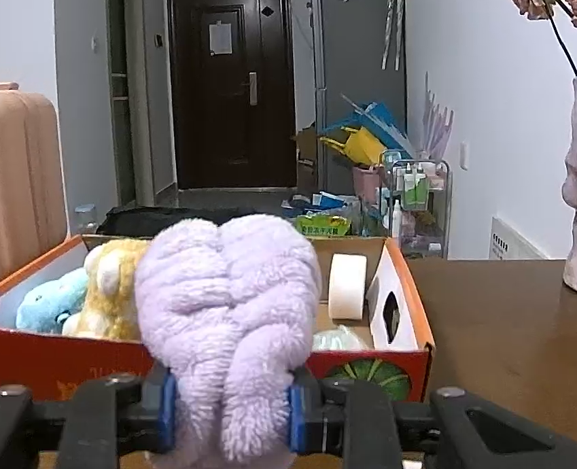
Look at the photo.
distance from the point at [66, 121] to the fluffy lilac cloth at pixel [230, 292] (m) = 2.97
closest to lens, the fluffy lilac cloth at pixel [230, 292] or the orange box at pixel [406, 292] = fluffy lilac cloth
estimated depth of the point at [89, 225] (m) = 3.04
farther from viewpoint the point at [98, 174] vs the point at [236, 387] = point at [98, 174]
